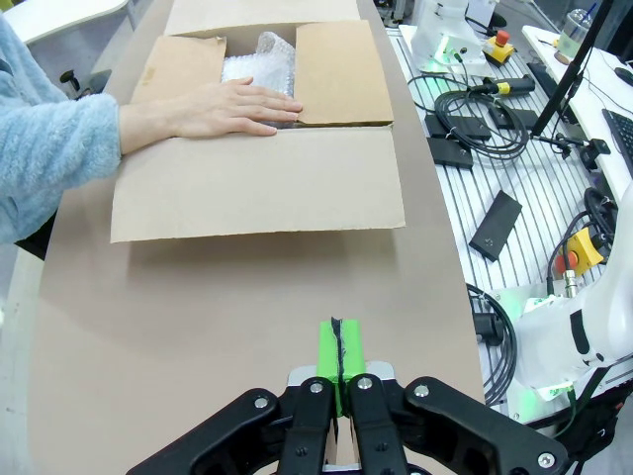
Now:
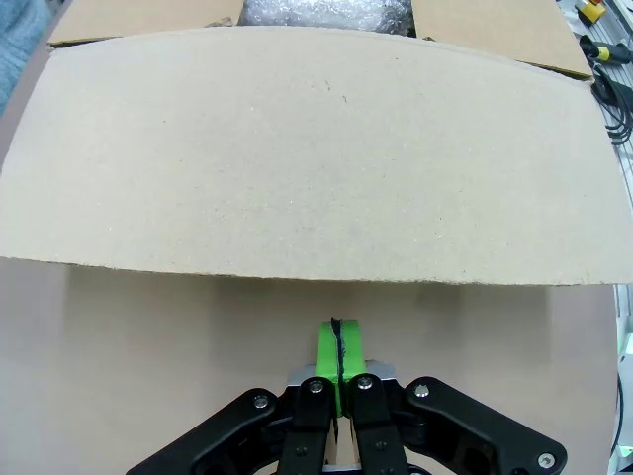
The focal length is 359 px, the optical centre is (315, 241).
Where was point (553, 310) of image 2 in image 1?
[400, 261]
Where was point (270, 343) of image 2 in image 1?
[233, 282]
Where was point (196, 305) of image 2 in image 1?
[196, 267]
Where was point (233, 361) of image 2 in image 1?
[215, 292]
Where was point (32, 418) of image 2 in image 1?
[95, 342]
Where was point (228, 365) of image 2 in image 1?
[212, 294]
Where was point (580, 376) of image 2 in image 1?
[429, 301]
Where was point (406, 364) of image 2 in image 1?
[304, 289]
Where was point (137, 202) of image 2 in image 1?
[175, 203]
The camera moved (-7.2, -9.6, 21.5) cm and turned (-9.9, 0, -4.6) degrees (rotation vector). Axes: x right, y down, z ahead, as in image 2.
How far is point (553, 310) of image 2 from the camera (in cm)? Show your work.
In image 1: (400, 261)
Lens distortion: too large to triangulate
Depth by eye ≈ 22.7 cm
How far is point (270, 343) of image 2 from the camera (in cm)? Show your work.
In image 1: (233, 282)
Lens distortion: small
With the camera's turn undone = (233, 282) rotated by (9.9, 0, 4.6) degrees = (233, 213)
Disparity in y = 213 - 343 = -130 px
Pixels from centre = 213 - 241 = -28 px
Depth = (focal length · move down - pixels from centre · move ahead) / disparity = (359 · (-9.6) - (-28) · 21.5) / (-130) = (-3446.4 - (-602)) / (-130) = -2844.4 / (-130) = 21.9 cm
